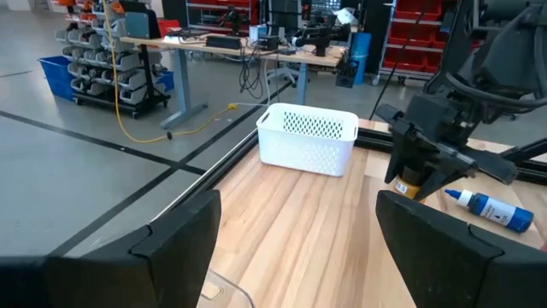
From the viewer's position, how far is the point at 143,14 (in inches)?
85.05

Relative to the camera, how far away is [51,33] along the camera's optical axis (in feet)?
15.331

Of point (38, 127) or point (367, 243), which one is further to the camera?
point (38, 127)

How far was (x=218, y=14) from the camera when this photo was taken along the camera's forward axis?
435.5 centimetres

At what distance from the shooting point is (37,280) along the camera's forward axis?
0.114 feet

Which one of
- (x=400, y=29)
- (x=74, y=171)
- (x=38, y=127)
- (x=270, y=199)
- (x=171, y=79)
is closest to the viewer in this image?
(x=270, y=199)

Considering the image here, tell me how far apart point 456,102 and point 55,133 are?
2.951m

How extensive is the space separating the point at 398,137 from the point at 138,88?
2826 millimetres

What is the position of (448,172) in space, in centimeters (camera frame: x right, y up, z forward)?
(21.2, -2.0, 33.7)

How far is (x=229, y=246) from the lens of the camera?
0.385m

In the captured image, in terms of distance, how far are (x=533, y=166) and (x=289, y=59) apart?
1.549m

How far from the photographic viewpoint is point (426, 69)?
379.1 centimetres

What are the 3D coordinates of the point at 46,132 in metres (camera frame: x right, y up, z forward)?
(-2.002, 0.212, 2.390)

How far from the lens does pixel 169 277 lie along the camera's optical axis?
0.067m

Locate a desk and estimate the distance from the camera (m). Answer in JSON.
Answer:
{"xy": [295, 56], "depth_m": 1.882}

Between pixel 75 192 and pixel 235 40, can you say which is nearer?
pixel 75 192

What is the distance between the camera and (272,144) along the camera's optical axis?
1.774 feet

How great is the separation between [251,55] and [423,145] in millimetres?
1782
